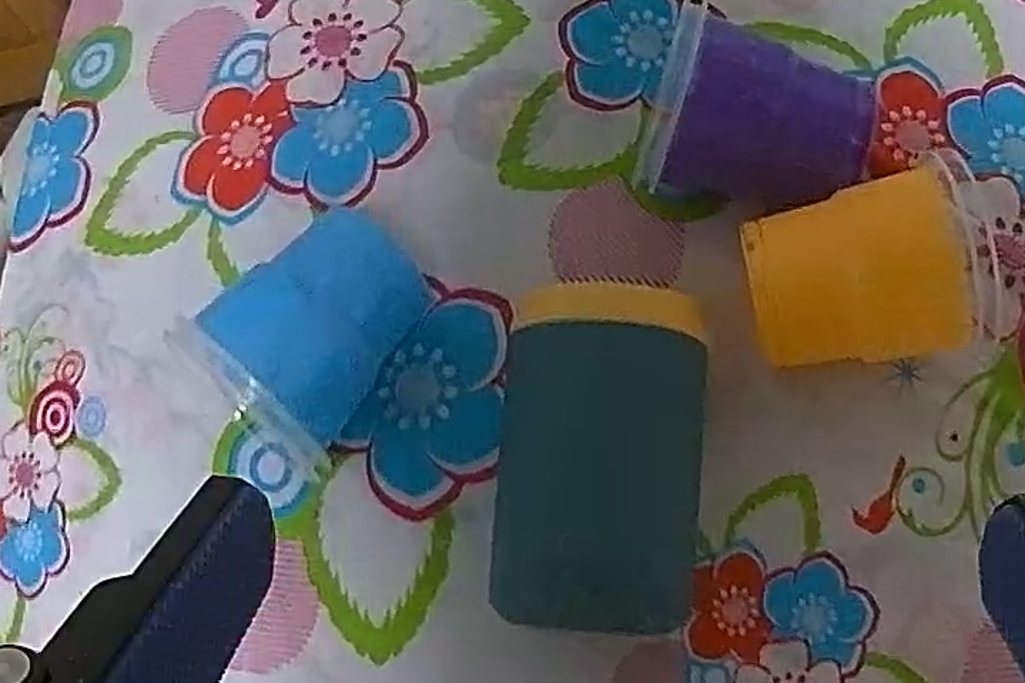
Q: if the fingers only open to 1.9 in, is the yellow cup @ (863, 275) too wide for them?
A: yes
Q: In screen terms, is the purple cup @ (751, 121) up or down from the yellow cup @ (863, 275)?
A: up
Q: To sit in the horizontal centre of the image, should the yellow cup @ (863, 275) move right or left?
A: left
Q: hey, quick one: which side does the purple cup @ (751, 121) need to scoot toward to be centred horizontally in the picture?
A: left
